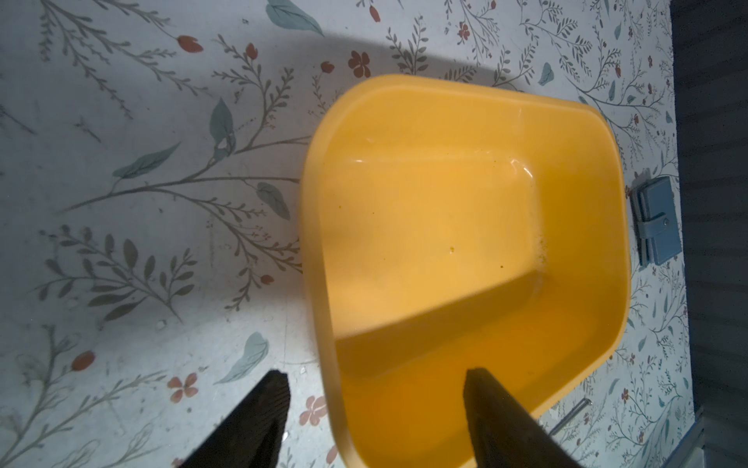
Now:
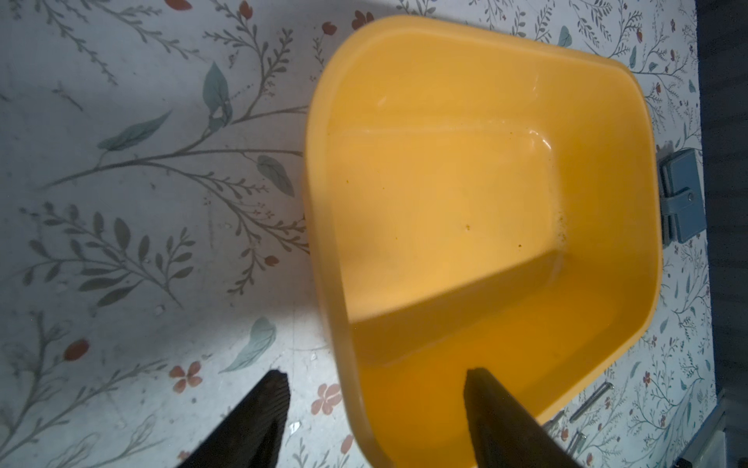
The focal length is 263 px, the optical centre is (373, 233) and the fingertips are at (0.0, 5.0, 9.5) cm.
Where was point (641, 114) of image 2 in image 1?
[611, 153]
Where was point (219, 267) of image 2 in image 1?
[218, 285]
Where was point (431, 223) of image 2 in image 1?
[417, 245]
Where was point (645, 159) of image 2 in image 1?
[615, 192]
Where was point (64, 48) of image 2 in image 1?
[87, 87]
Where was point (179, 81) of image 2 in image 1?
[188, 115]
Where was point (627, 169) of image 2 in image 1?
[598, 200]
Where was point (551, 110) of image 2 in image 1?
[532, 144]
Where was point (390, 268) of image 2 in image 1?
[378, 288]
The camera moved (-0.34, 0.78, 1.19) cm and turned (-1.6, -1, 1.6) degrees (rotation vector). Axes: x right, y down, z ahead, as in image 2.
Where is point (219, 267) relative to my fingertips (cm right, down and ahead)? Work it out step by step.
Same point in image 1: (218, 285)
Lens distortion: small, but non-square pixels can throw off triangulation
Estimated depth ≈ 12.0 cm
Right of the camera = (x − centre x) × depth / focal length = (219 − 373) × 12.0 / 263 = -7.0 cm
Down from the camera = (y − centre y) × depth / focal length = (267 − 233) × 12.0 / 263 = 1.6 cm
From the fingertips = (right, down, depth) − fingertips = (-7.0, 1.6, 12.0) − (0.0, 5.0, 9.5) = (-7.0, -3.4, 2.5) cm
If I closed now, would that point be between the fingertips? no
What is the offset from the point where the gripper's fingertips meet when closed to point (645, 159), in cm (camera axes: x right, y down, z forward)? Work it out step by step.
Same point in image 1: (615, 192)
Lens distortion: small
With the camera's turn undone = (615, 192) rotated by (1.6, 1, -1.6) degrees = (624, 177)
Disparity in x = 624 − 645 = -21 px
Pixels from centre = 624 − 373 = 251 px
Depth = (focal length × move right − pixels from centre × move ahead) / disparity = (263 × (-0.34) − 251 × 1.19) / (-21) = (-89.42 − 298.69) / (-21) = -388.11 / (-21) = 18.5 cm
Right of the camera ≈ 19.3 cm
Down from the camera ≈ -4.9 cm
From the fingertips = (right, down, depth) − fingertips = (19.3, -4.9, 18.5) − (0.0, 5.0, 9.5) = (19.3, -9.9, 9.0) cm
If I closed now, would that point be between the fingertips? no
